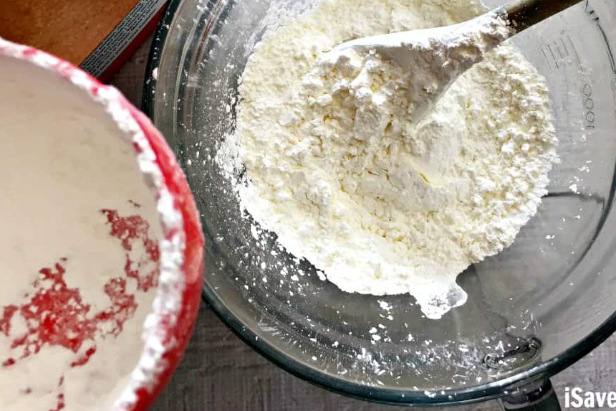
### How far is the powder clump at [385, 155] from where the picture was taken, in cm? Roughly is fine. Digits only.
40

